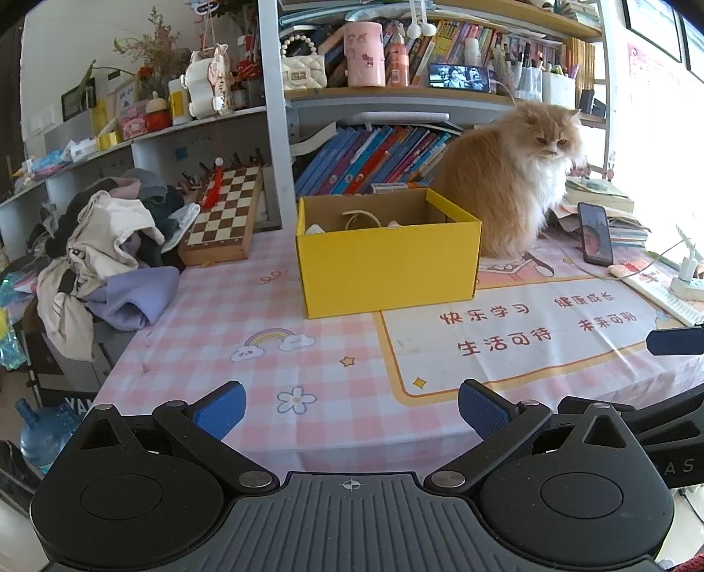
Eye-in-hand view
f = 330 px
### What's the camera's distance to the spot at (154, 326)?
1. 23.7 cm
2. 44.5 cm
2

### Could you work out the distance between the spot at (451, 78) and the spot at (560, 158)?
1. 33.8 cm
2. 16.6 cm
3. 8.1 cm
1

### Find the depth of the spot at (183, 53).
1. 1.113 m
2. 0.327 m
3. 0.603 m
3

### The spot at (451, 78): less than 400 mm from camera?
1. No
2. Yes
1

